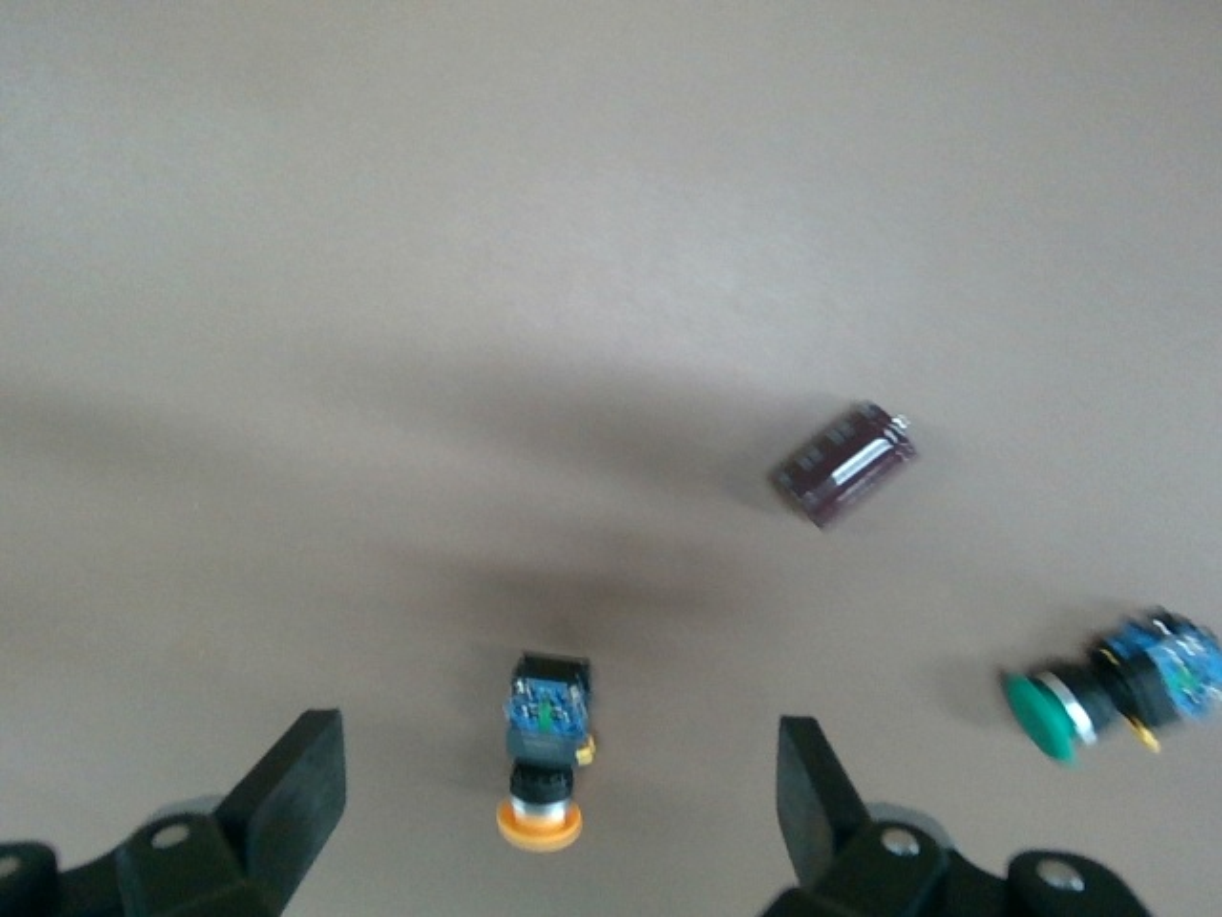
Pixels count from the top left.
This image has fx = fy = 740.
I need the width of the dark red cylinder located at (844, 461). about 3.1 cm
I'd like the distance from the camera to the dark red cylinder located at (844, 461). about 29.9 cm
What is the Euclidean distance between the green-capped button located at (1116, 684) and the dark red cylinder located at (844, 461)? about 15.1 cm
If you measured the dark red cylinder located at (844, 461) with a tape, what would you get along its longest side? about 5.7 cm
